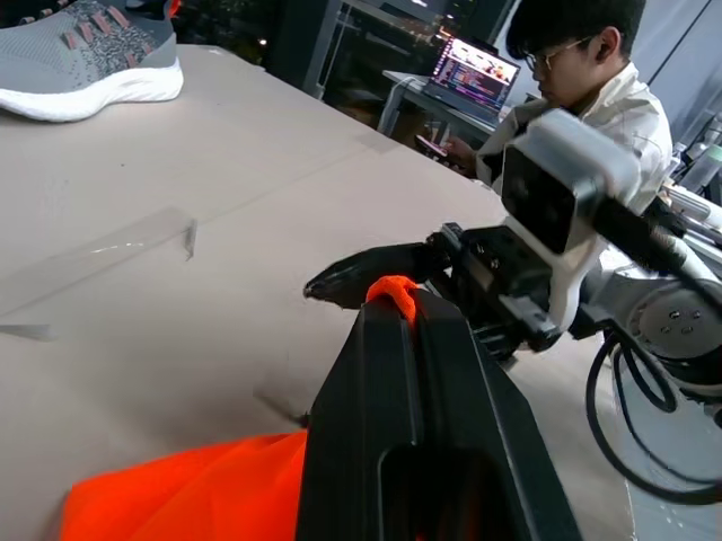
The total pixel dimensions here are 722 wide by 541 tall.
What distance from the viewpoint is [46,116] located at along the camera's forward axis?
380 mm

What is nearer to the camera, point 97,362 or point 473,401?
point 473,401

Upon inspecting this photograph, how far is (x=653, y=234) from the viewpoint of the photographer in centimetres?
14.7

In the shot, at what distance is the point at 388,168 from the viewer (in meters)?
0.63

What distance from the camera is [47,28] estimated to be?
0.39 m

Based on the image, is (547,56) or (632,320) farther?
(547,56)

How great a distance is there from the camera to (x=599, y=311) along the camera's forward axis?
0.760ft

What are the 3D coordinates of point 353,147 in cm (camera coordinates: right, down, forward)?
(-1.1, -18.8, 65.2)

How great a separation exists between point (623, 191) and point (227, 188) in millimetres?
349

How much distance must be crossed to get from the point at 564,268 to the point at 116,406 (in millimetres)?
216

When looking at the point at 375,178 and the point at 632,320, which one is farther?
the point at 375,178

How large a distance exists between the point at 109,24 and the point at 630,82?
3.037 feet

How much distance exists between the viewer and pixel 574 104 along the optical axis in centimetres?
92.4

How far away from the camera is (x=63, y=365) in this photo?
221 mm

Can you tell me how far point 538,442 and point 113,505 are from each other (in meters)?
0.17

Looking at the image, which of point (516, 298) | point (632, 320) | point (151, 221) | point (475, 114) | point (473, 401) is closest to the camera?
point (473, 401)

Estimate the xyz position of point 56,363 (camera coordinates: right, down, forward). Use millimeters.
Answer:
(-152, 44, 221)

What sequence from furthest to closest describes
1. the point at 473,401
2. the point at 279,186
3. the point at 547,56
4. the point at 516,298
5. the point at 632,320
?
the point at 547,56 → the point at 279,186 → the point at 632,320 → the point at 516,298 → the point at 473,401

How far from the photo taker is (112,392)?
219 millimetres

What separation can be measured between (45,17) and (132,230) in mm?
252

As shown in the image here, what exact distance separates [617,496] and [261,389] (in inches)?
9.72

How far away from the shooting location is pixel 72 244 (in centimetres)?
29.0

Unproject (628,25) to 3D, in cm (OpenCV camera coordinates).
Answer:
(51.7, -48.6, 85.0)
